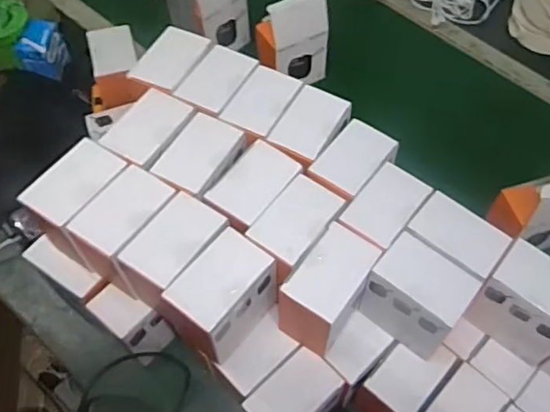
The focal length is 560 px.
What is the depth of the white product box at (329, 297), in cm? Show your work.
Endpoints: (353, 232), (293, 339)
Actual span ≈ 13.0 cm
Span in pixels = √((353 - 293)² + (339 - 232)²) = 123 px
Depth = focal length × actual span / span in pixels = 560 × 13.0 / 123 = 59.2 cm
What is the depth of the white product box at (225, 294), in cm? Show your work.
Endpoints: (262, 250), (181, 337)
Actual span ≈ 12.5 cm
Span in pixels = √((262 - 181)² + (337 - 250)²) = 119 px
Depth = focal length × actual span / span in pixels = 560 × 12.5 / 119 = 58.8 cm
